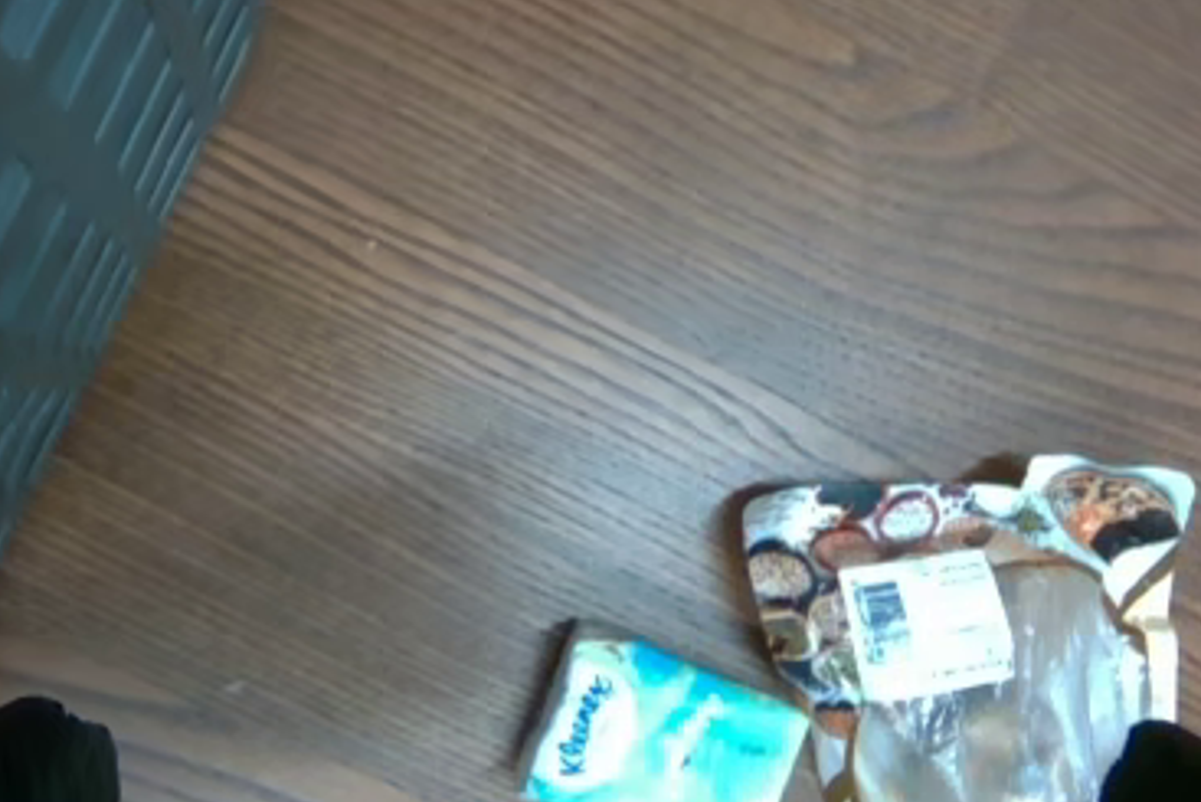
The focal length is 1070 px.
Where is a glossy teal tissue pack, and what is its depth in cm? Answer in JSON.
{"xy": [662, 747], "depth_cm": 30.9}
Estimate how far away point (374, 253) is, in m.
0.335
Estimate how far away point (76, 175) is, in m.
0.215
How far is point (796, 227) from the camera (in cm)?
35.9
